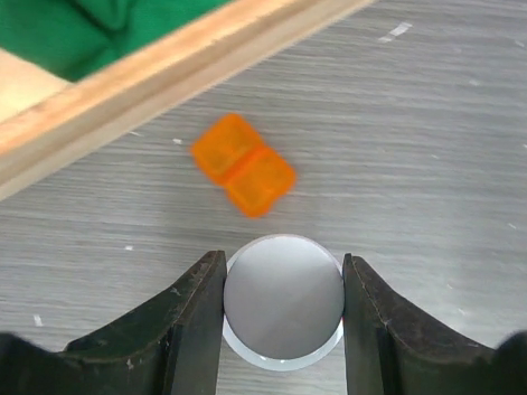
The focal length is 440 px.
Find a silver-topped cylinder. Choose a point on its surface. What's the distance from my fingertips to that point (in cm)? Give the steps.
Where the fingertips would meet: pixel (280, 264), depth: about 14.9 cm
Silver-topped cylinder: pixel (283, 299), depth: about 13.8 cm
Forward = object depth - fingertip depth = 13.8 - 14.9 = -1.1 cm
Right of the fingertips: about 0.1 cm
Down from the fingertips: about 1.0 cm
Distance = sqrt(forward^2 + right^2 + down^2) = sqrt((-1.1)^2 + 0.1^2 + 1.0^2) = 1.5 cm
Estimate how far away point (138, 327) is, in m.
0.084
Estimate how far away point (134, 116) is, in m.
0.263
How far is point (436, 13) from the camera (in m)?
0.290
